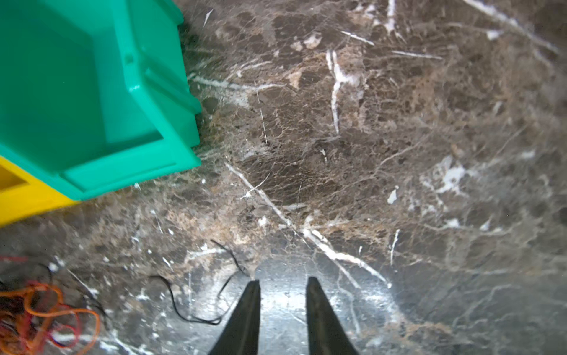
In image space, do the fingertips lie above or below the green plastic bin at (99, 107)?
below

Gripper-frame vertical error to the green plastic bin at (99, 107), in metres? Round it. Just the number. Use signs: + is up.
0.05

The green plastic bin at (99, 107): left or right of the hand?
left

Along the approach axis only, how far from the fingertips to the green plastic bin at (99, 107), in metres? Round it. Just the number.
0.15

